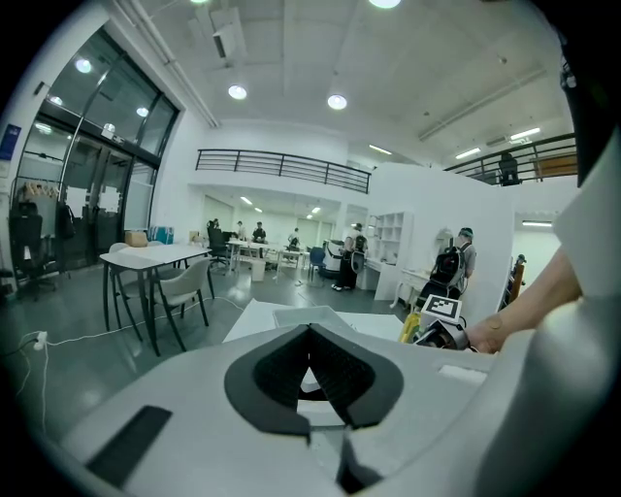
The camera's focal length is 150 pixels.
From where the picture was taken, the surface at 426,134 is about 154.1 in away.
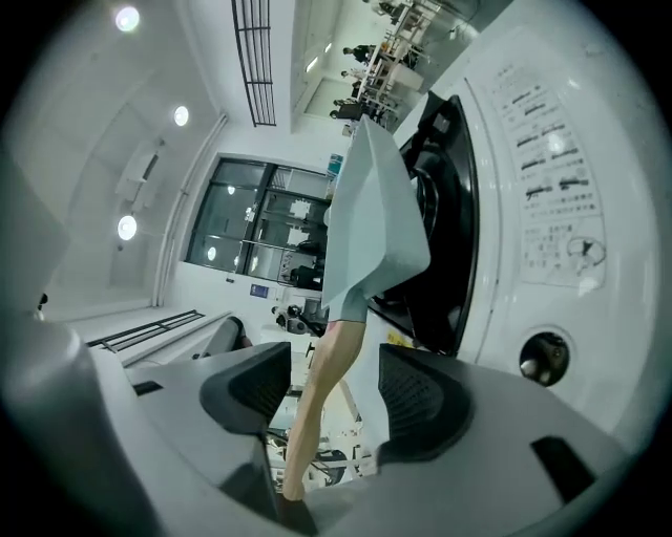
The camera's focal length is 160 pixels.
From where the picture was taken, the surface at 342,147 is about 174.3 in away.
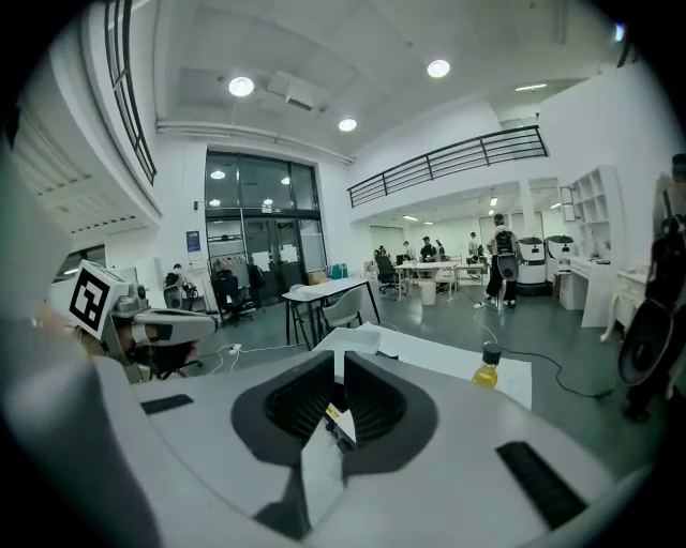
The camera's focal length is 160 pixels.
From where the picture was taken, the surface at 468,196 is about 135.4 in away.
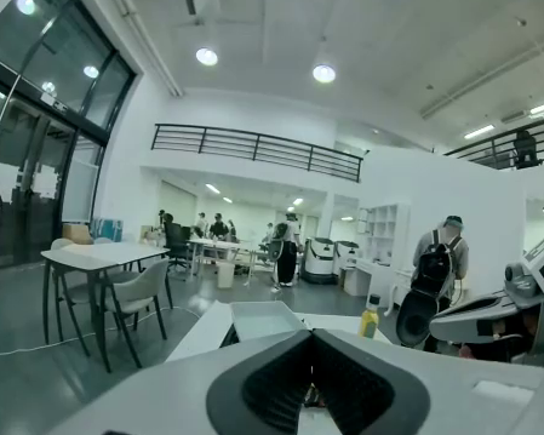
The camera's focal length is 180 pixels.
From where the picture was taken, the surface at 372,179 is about 158.7 in away.
